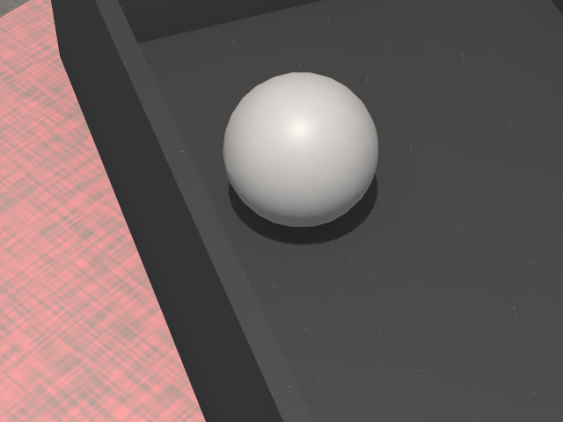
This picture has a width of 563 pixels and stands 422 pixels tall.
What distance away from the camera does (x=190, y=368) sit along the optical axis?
0.519 metres

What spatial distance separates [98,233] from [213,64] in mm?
121

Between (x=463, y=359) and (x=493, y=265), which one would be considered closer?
(x=463, y=359)

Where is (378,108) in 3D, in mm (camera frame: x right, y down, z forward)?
(47, -49, 636)

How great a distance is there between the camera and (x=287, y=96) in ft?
1.784

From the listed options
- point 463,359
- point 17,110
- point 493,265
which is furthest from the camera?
point 17,110

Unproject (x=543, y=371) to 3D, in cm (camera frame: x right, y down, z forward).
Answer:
(10.5, 6.4, 52.9)

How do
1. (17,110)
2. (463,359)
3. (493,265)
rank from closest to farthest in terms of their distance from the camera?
(463,359), (493,265), (17,110)

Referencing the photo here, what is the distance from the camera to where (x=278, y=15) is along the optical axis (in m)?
0.685

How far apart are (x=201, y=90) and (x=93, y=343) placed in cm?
15.7

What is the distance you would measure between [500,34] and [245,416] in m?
0.316

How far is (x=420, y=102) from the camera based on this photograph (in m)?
0.639

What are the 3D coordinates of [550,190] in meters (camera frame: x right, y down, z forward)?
(0.122, -0.009, 0.598)

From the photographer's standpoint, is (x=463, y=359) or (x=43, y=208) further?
(x=43, y=208)

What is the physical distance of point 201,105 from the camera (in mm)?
638

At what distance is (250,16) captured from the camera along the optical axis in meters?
0.684

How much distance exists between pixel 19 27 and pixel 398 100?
0.661 feet

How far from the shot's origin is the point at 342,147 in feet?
1.772

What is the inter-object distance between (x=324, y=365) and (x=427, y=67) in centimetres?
19.2

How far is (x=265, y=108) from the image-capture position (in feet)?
1.784

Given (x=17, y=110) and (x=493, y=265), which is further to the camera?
(x=17, y=110)

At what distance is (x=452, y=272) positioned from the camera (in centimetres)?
56.5

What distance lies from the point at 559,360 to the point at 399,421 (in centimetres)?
7.2
